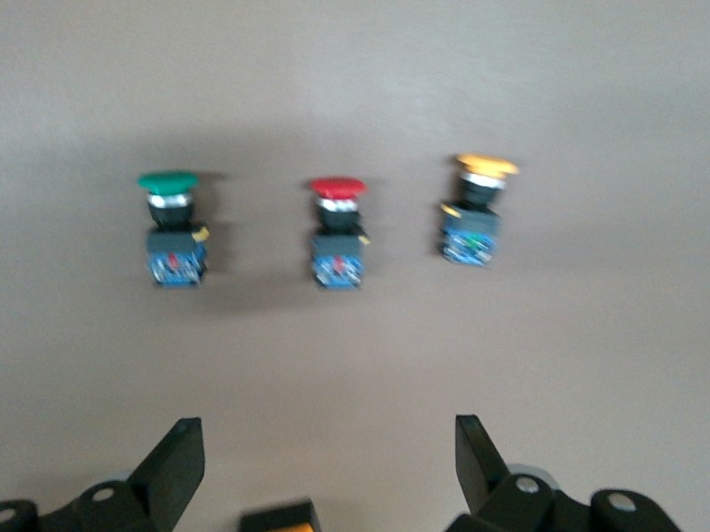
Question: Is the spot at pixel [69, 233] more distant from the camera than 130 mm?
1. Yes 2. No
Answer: 1. Yes

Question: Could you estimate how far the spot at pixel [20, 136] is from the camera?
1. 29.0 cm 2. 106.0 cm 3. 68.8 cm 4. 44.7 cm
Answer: 1. 29.0 cm

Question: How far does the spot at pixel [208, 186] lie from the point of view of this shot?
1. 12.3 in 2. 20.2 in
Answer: 1. 12.3 in

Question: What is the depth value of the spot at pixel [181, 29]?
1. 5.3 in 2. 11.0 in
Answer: 2. 11.0 in

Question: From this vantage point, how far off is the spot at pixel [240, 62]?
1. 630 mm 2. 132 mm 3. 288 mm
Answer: 3. 288 mm

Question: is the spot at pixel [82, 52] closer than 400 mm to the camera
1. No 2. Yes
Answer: 2. Yes

